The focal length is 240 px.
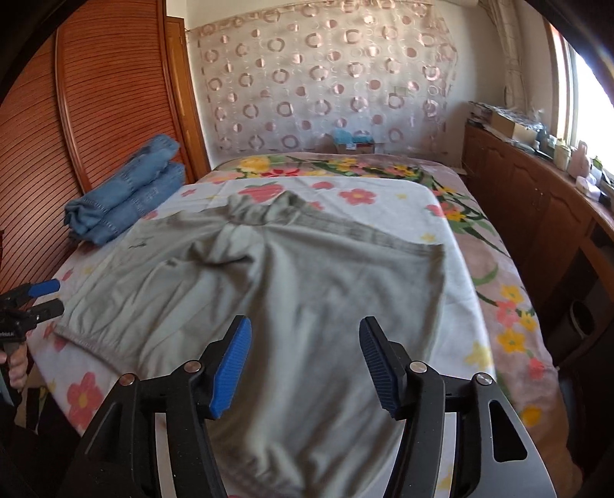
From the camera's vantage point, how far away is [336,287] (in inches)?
7.41

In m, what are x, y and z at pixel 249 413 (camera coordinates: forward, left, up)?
(0.118, 0.031, -0.084)

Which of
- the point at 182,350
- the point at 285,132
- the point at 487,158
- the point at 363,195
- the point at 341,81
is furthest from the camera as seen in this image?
the point at 285,132

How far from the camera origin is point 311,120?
1920 millimetres

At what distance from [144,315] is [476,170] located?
217.5 centimetres

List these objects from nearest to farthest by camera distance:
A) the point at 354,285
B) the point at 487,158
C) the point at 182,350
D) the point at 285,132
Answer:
the point at 182,350 → the point at 354,285 → the point at 487,158 → the point at 285,132

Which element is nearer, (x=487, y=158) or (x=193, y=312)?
(x=193, y=312)

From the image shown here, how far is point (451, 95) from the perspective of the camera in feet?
4.732

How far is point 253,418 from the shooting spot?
0.375ft

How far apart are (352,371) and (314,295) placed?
67mm

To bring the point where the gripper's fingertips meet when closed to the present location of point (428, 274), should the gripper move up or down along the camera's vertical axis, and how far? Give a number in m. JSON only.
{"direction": "up", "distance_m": 0.028}

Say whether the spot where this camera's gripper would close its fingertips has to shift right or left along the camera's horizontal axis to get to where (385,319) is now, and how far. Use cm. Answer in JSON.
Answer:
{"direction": "right", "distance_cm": 5.6}

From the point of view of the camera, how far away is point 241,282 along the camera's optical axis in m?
0.199

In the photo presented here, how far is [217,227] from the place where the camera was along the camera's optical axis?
11.60 inches

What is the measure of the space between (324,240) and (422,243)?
0.105m

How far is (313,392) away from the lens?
0.417 feet

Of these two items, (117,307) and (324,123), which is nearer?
(117,307)

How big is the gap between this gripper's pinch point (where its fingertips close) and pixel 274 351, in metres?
0.031

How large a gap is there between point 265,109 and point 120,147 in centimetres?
152.4

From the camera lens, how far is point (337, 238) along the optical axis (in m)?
0.238

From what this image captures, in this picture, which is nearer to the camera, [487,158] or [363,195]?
[363,195]

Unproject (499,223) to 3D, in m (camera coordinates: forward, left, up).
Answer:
(1.250, -1.332, 0.286)

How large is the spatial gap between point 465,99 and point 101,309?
2555mm

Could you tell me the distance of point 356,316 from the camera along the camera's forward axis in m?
0.166

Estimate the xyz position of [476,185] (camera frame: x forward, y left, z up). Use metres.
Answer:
(1.521, -1.390, 0.636)

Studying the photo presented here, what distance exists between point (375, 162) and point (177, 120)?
117.6cm

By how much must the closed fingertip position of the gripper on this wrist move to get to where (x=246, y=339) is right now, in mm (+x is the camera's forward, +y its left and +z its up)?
(-21, 28, 2)
